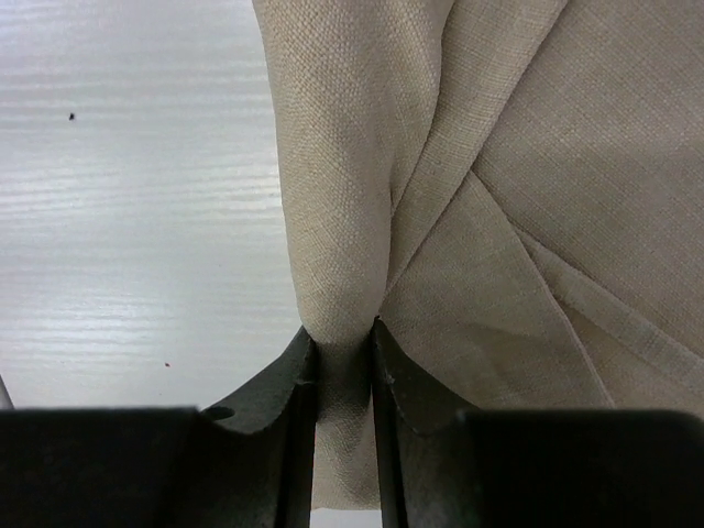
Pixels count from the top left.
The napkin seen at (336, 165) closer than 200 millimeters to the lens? Yes
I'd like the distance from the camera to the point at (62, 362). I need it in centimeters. 19.4 centimeters
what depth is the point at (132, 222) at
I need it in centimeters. 15.8 centimeters
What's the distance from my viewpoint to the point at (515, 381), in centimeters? 14.9 centimeters
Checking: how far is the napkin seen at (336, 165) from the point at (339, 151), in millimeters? 4 millimeters
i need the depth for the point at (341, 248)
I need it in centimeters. 11.4 centimeters
